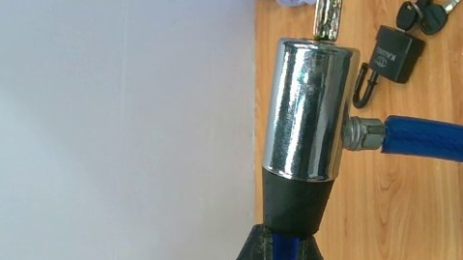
Would nudging the chrome cylinder at (316, 64) leftward in the camera's view give it more room from the key at (436, 13)?
yes
If you cropped inward from the left edge of this photo, which would be cut off first, the key at (436, 13) or the chrome cylinder at (316, 64)?
the chrome cylinder
